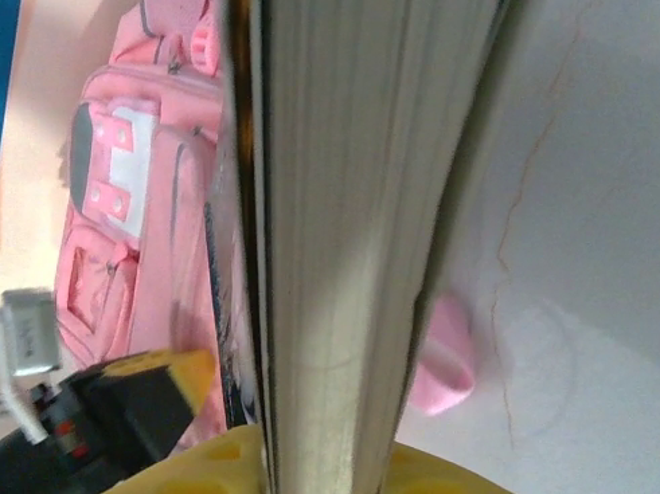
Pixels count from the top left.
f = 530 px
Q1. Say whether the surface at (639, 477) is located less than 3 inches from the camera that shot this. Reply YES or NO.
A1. NO

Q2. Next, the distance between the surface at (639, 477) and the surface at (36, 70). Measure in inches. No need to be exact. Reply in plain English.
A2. Close to 23 inches.

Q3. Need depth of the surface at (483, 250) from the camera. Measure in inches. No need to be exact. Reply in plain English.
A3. That's 10 inches.

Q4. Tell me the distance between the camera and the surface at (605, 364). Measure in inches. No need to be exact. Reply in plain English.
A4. Maybe 8 inches.

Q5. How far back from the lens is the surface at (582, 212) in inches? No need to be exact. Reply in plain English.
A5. The surface at (582, 212) sits about 9 inches away.

